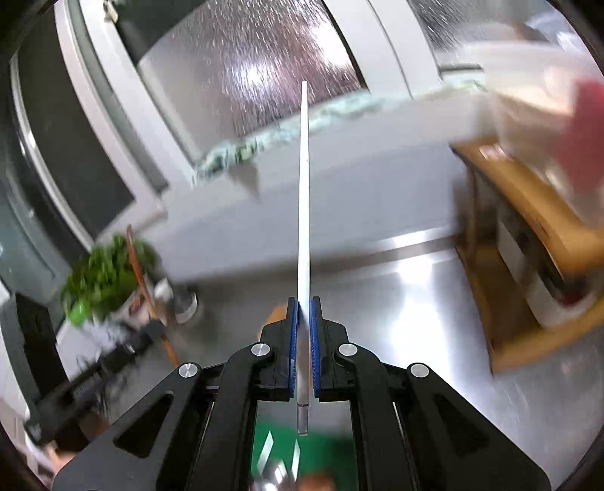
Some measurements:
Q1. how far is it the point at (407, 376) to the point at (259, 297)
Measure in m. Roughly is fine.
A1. 0.43 metres

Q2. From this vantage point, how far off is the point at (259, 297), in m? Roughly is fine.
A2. 0.47 metres

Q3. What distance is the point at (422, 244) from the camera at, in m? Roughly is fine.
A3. 0.35 metres

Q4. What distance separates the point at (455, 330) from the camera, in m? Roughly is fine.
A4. 0.24 metres

